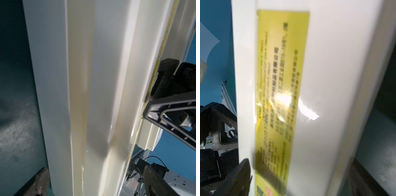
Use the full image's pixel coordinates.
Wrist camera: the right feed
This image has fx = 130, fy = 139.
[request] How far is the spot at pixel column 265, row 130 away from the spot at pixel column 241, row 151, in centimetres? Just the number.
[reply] 4.3
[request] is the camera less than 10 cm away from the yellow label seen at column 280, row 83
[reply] Yes.
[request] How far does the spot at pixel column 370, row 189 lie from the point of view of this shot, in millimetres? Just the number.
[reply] 68
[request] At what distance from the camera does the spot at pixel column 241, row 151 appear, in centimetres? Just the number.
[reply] 10.9
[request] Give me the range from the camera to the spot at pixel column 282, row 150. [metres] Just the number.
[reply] 0.080
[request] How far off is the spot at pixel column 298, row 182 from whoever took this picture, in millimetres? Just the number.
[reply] 83
